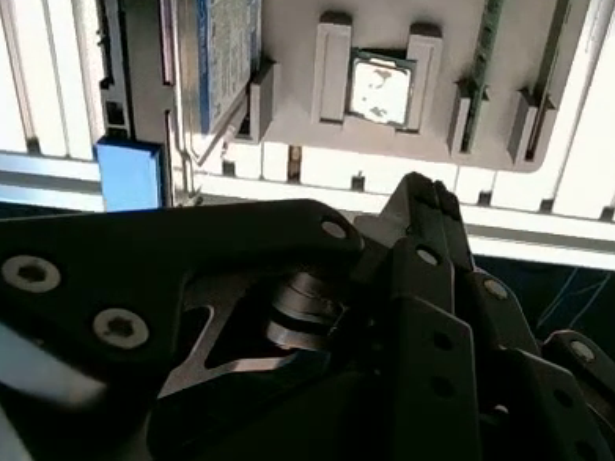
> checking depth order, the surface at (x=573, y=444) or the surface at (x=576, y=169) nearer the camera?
It looks like the surface at (x=573, y=444) is nearer.
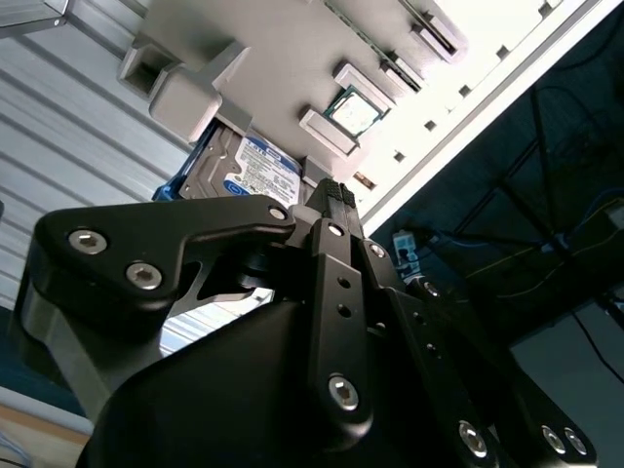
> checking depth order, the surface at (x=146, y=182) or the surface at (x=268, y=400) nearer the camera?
It looks like the surface at (x=268, y=400) is nearer.
